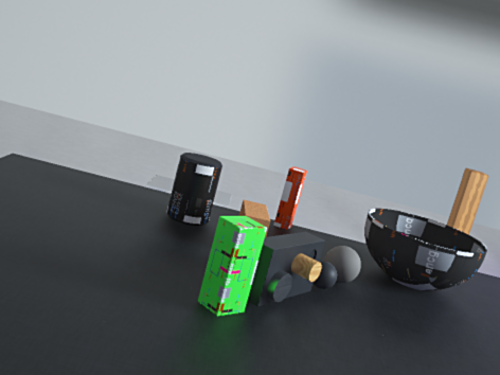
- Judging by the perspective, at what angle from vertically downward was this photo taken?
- 78 deg
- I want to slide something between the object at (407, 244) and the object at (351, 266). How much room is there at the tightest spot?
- 51 millimetres
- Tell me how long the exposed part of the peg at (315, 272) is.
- 30 millimetres
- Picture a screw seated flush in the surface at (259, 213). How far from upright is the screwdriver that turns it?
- 1 deg
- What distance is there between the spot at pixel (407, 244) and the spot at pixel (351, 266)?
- 101 millimetres
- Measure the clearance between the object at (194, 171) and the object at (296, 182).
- 146 millimetres
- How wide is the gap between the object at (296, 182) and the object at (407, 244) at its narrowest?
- 143 millimetres
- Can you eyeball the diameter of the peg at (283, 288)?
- 39 millimetres
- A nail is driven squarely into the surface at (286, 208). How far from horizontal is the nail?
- 1 deg
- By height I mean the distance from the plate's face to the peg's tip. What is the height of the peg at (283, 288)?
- 11 millimetres
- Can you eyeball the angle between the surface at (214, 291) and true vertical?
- 0 deg
